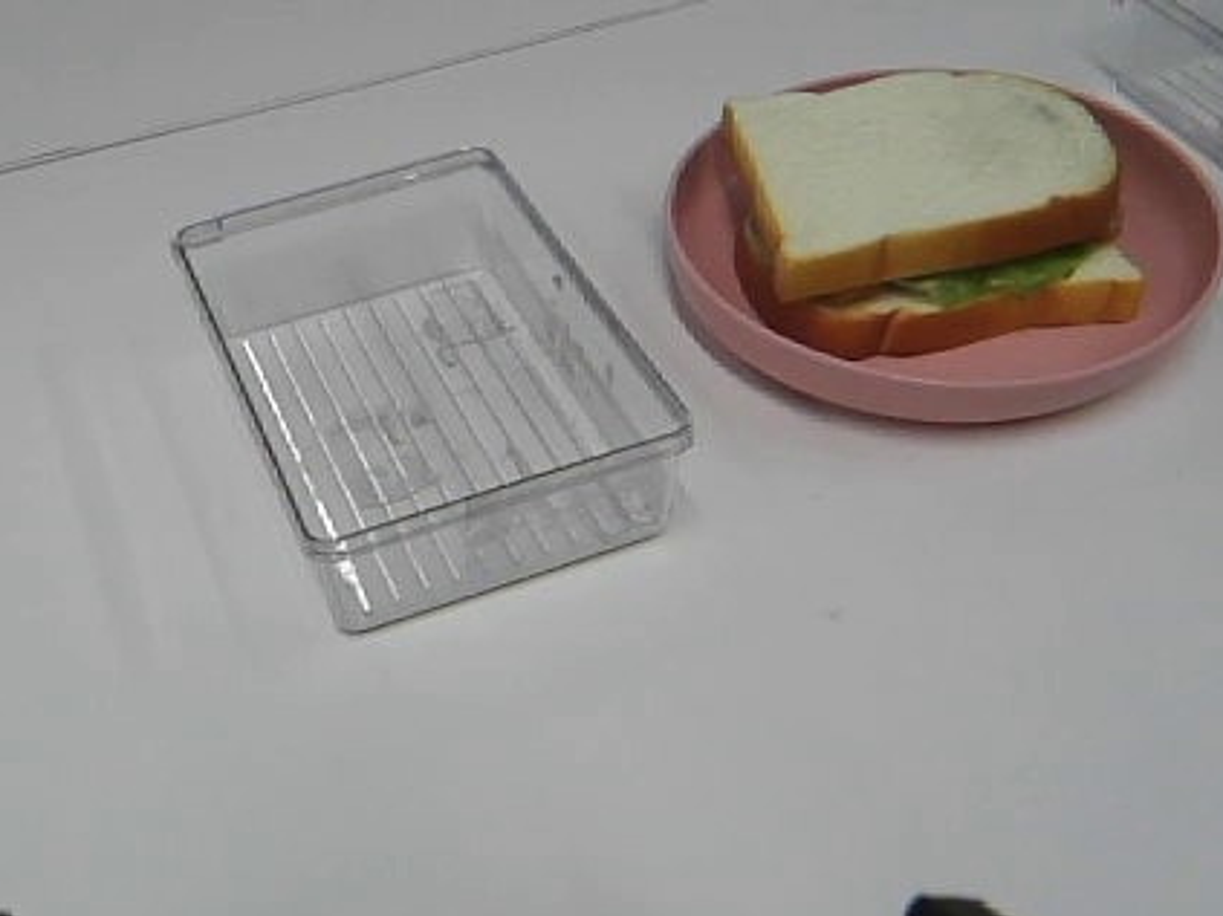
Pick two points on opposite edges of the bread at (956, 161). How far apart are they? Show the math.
Real span ≈ 13.7 cm
Endpoints: (751, 204), (1102, 132)
Apparent span = √((1102 − 751)² + (204 − 132)²) = 358 px
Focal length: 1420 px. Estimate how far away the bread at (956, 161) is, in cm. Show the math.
Distance from the camera = focal length × real span / apparent span = 1420 × 13.7 / 358 = 54.3 cm
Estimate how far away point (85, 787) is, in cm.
44.1
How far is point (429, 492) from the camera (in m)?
0.518
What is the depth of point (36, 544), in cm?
51.3
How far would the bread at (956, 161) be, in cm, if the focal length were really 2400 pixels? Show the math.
Distance from the camera = focal length × real span / apparent span = 2400 × 13.7 / 358 = 91.8 cm
